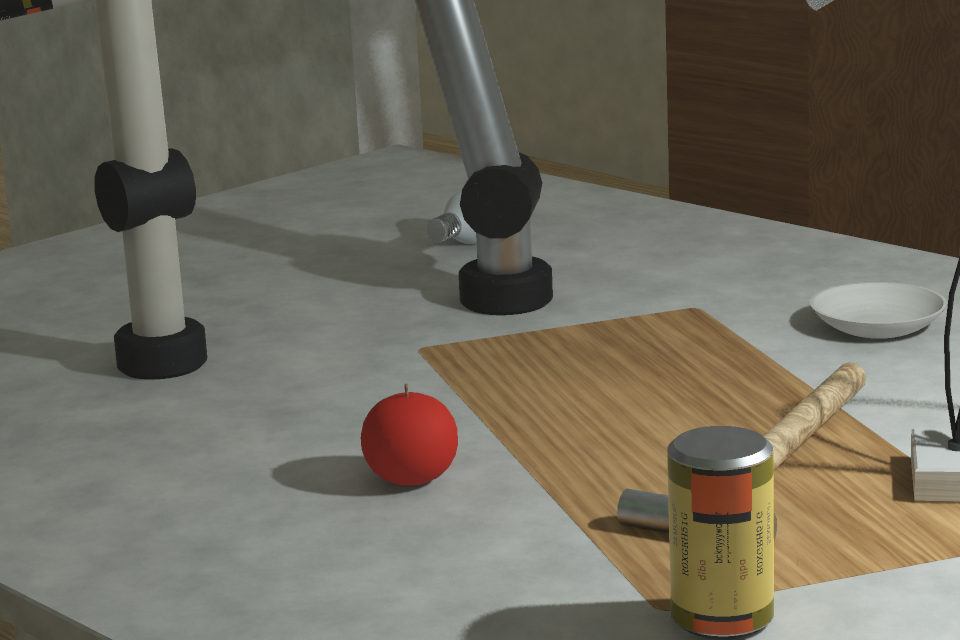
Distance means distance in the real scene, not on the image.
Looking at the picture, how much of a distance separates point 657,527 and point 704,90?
2009 millimetres

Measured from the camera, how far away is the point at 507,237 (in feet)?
6.517

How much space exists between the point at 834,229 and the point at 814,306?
1527 millimetres

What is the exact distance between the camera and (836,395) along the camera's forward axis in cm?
170.8

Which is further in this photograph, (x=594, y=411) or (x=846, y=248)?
(x=846, y=248)

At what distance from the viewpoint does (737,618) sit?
4.441ft

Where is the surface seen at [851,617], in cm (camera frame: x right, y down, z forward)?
(23.8, 19.1, 138.3)

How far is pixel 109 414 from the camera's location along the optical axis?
1.805 metres

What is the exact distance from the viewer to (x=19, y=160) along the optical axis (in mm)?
3327

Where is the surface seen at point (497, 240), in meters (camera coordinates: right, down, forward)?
(0.016, -0.074, 2.000)

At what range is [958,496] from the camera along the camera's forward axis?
5.063 ft

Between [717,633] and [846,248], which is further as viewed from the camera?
[846,248]

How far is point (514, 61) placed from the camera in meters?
5.915

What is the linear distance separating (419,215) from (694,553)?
1.059 m

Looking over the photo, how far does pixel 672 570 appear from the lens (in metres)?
1.370

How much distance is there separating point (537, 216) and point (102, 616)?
99.2 cm

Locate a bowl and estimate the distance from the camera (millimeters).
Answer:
(878, 308), 1954 millimeters

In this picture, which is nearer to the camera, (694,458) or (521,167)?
(694,458)
